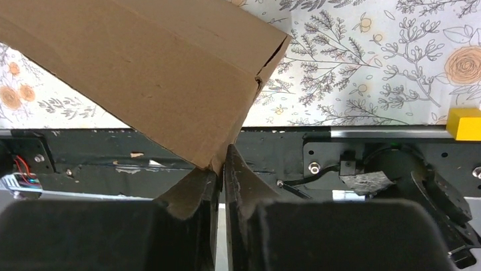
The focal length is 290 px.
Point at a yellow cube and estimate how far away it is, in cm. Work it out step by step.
Pixel: (468, 123)
Endpoints: (468, 107), (468, 141)
Size in pixels = 141 - 107 = 34 px
Actual size: about 3.4 cm
Distance = focal length * actual size / size in pixels = 290 * 3.4 / 34 = 29.0 cm
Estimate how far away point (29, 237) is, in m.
0.031
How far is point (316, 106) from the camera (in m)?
0.337
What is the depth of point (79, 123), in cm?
44.0
